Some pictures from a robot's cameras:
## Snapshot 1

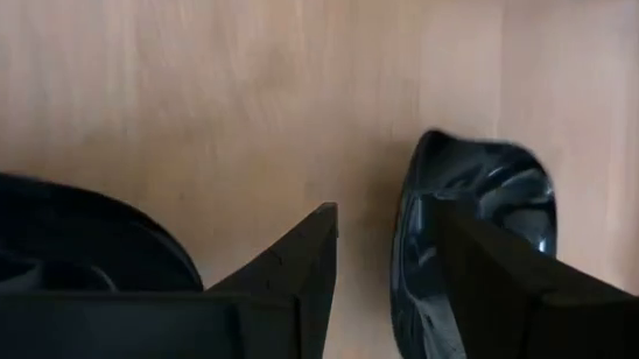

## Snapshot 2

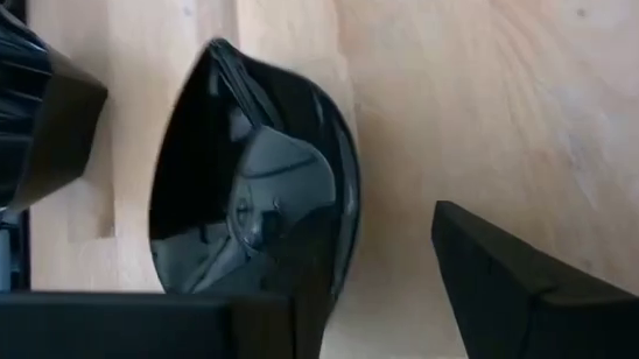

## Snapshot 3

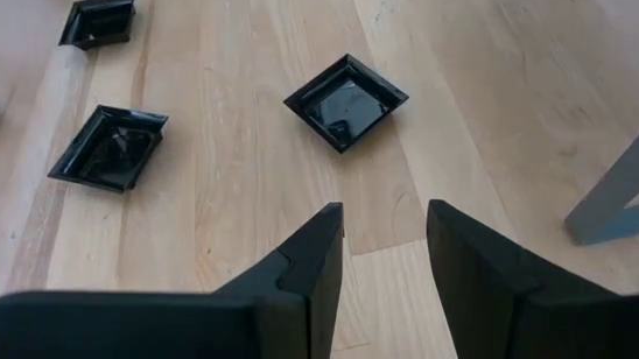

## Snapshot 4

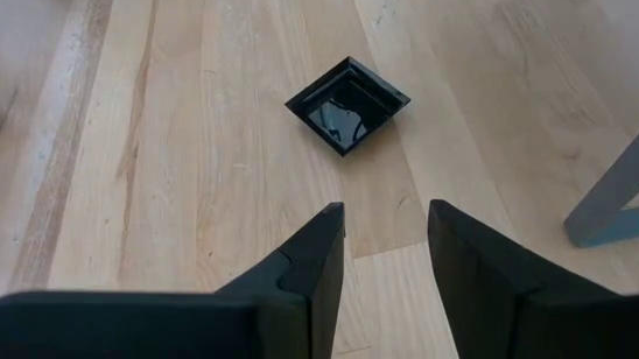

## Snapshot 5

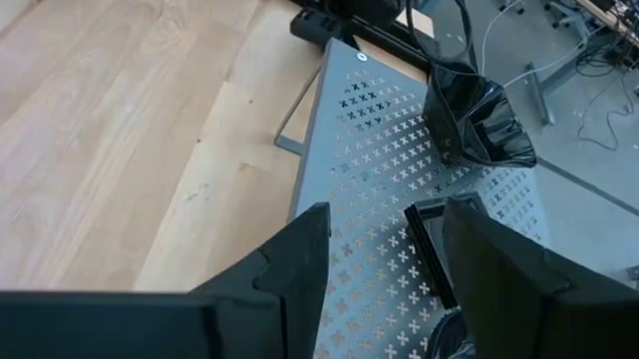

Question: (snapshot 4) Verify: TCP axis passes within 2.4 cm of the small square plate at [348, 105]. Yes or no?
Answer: Yes.

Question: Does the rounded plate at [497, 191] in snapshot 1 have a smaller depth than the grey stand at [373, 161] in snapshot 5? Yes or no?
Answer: Yes.

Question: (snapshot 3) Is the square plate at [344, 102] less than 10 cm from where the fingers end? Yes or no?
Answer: No.

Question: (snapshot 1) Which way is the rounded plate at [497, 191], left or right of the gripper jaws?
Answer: Right.

